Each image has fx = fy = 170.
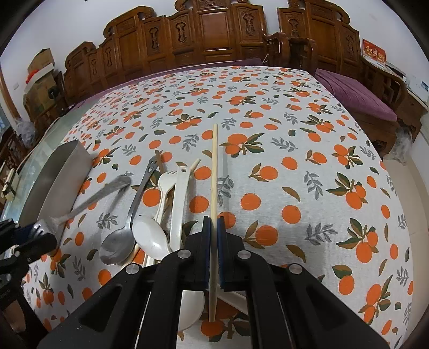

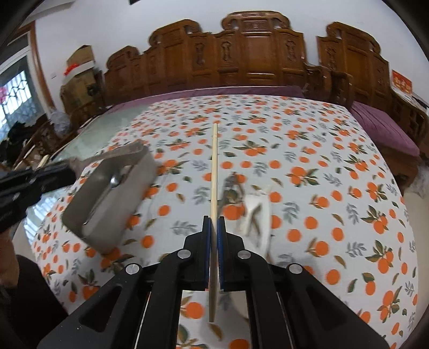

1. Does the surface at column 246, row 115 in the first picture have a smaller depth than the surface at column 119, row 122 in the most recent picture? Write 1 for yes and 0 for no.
1
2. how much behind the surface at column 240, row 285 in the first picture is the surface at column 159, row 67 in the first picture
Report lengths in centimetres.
93.4 cm
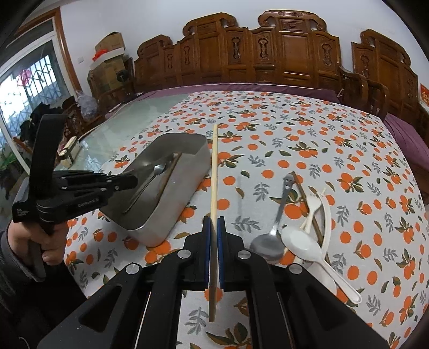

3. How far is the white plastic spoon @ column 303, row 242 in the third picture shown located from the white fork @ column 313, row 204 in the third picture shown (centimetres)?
5.7 cm
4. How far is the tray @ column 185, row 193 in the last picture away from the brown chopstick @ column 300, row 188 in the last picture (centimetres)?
18.2 cm
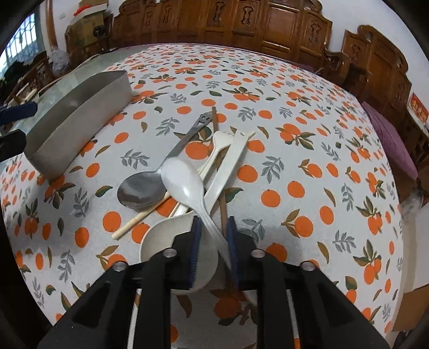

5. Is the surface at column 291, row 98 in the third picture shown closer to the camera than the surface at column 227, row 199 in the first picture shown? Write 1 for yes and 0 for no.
0
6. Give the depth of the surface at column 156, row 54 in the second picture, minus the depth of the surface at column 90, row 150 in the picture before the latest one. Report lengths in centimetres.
58.5 cm
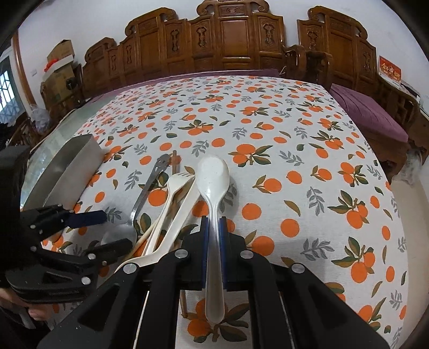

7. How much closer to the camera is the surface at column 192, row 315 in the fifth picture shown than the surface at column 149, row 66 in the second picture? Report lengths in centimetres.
109.5 cm
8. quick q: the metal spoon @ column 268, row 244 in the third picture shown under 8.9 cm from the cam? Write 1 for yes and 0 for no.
0
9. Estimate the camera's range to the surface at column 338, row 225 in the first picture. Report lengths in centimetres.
13.4 cm
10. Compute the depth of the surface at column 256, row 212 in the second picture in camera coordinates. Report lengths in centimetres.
21.1 cm
